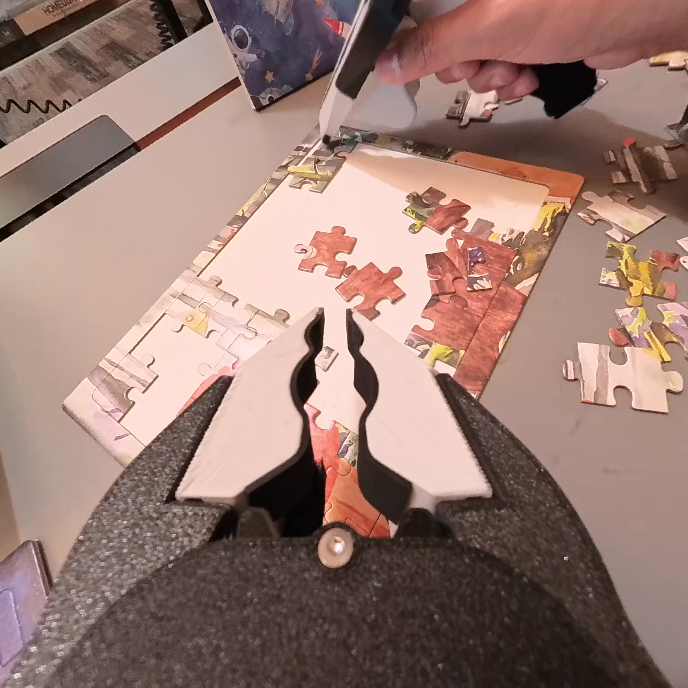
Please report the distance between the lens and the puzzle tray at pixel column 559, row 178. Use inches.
8.4 in
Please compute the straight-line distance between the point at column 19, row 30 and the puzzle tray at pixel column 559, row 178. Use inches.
159.0 in
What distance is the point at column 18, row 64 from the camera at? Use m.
2.371 m
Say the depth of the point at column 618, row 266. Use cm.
18.0 cm
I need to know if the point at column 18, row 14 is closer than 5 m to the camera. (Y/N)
Y
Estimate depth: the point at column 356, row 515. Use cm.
14.8 cm
